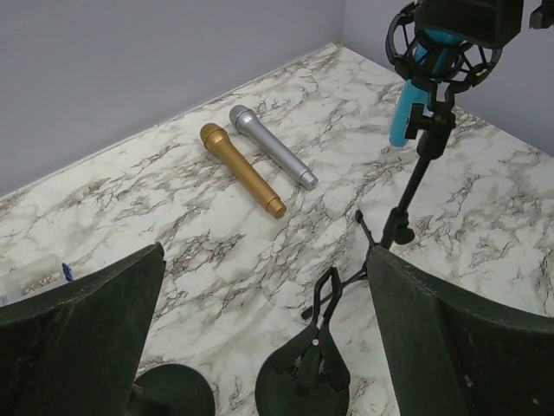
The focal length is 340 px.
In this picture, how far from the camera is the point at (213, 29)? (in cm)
66.3

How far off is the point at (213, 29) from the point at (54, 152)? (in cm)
37.7

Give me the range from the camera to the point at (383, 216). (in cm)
55.5

